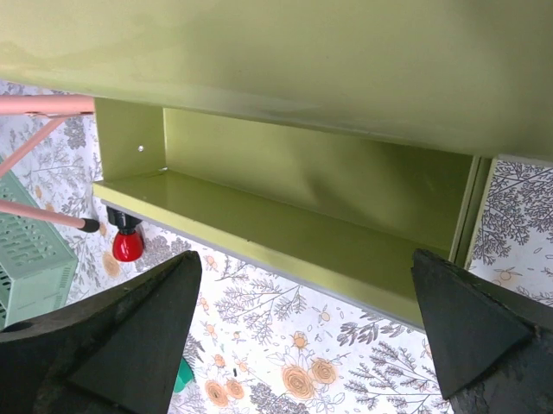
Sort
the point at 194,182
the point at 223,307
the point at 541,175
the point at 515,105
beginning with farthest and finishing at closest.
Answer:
the point at 223,307, the point at 194,182, the point at 541,175, the point at 515,105

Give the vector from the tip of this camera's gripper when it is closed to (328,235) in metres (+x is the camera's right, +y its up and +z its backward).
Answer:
(0.016, 0.005, -0.050)

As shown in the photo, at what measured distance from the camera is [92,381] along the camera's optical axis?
7.9cm

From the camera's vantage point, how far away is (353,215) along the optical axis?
0.21m

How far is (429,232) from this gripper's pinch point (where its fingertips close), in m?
0.08

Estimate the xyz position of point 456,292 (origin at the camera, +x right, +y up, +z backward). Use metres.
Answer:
(0.050, -0.024, -0.100)

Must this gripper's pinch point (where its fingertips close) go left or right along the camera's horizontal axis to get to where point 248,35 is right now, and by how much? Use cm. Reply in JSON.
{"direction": "left", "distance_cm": 2.0}

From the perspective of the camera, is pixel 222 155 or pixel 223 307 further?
pixel 223 307

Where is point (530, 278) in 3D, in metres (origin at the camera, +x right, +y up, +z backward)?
(0.175, -0.049, -0.242)

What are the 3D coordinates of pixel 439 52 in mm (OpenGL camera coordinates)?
(37, 35, -81)

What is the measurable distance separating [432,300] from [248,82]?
93 millimetres

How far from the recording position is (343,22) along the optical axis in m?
0.09

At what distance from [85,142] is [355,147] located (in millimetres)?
440

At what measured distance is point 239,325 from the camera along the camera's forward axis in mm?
429

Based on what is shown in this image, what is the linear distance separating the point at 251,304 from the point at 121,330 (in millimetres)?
329

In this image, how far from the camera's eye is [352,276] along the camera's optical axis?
16.4 centimetres

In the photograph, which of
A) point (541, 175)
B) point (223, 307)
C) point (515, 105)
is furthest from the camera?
point (223, 307)

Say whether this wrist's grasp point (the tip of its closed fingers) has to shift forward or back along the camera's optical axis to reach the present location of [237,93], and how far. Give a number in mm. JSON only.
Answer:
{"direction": "back", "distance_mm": 25}

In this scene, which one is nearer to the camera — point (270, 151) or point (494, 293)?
point (494, 293)

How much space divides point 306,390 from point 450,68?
38.6 cm

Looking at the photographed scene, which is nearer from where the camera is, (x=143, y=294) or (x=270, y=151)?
(x=143, y=294)

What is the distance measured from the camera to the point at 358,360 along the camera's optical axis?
0.34m

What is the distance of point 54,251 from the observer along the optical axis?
0.61 meters

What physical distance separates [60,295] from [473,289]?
2.327 feet

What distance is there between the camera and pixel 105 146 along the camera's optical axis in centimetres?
26.3

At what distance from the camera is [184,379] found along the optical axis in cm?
50.0

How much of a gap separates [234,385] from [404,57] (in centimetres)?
46.4
